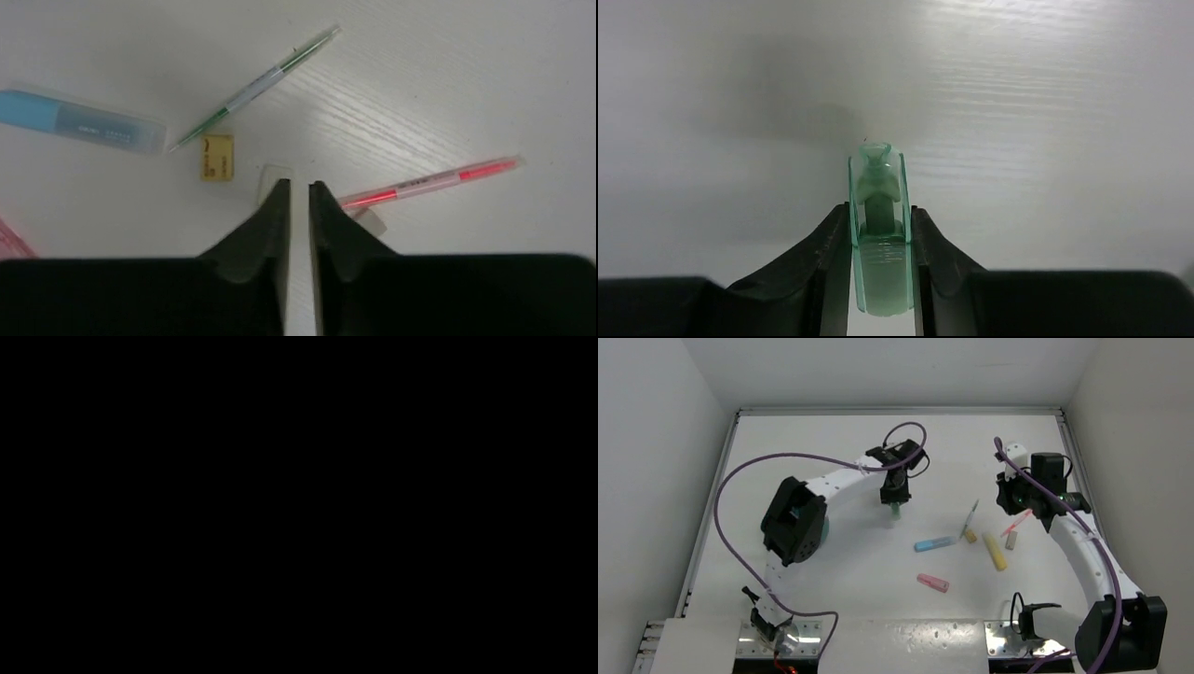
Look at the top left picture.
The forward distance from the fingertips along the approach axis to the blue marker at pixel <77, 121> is 10.8 centimetres.
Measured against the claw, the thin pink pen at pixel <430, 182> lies right.
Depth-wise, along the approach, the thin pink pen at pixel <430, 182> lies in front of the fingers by 8.1 centimetres.
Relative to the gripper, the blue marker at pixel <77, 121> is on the left.
